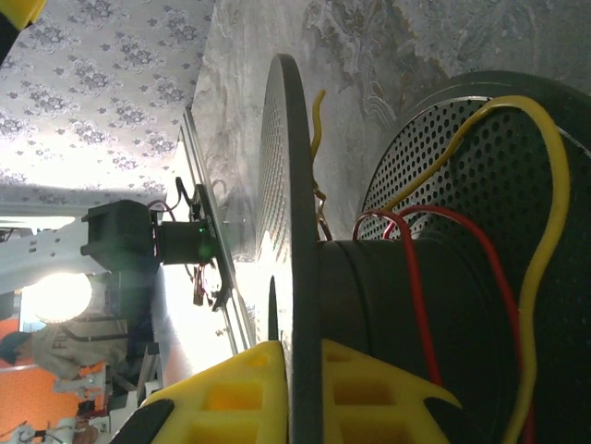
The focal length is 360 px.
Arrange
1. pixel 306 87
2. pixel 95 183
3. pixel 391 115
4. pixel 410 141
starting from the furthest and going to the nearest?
pixel 95 183 > pixel 306 87 > pixel 391 115 > pixel 410 141

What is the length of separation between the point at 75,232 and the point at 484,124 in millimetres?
461

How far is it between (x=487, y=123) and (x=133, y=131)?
0.703 metres

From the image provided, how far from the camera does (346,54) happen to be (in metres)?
0.254

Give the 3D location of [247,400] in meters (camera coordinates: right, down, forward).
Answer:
(-0.010, 0.035, 0.071)

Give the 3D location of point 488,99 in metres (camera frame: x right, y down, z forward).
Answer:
(0.077, -0.049, 0.142)

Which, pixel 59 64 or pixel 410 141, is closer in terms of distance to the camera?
pixel 410 141

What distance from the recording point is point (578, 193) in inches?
4.35

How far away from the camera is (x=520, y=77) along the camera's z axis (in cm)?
13.1

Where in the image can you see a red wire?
(418, 305)

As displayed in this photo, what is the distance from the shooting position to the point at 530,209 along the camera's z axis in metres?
0.126

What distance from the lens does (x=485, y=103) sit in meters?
0.144

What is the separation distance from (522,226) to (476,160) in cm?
3.4

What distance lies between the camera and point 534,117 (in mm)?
119

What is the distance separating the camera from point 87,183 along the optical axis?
0.754m

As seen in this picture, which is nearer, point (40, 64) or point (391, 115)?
point (391, 115)

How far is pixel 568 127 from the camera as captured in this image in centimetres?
11.2
